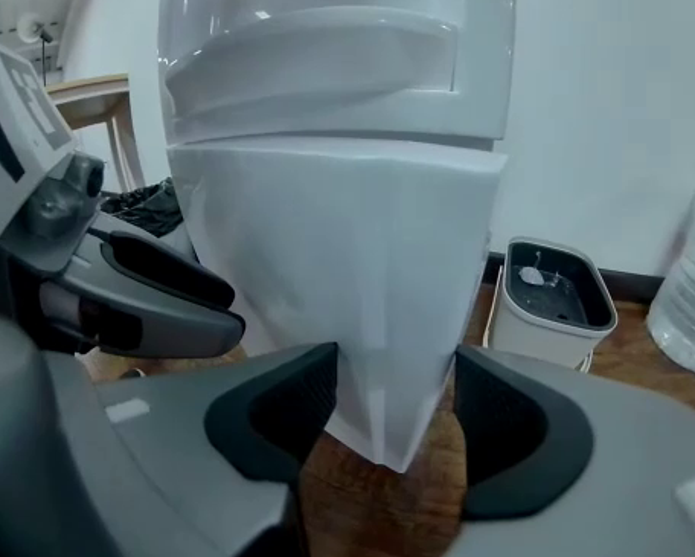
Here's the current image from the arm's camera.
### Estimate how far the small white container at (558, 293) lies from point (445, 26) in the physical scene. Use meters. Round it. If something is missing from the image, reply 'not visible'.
0.44

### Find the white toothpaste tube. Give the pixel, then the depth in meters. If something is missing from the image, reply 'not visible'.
not visible

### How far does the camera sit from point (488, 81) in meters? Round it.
0.07

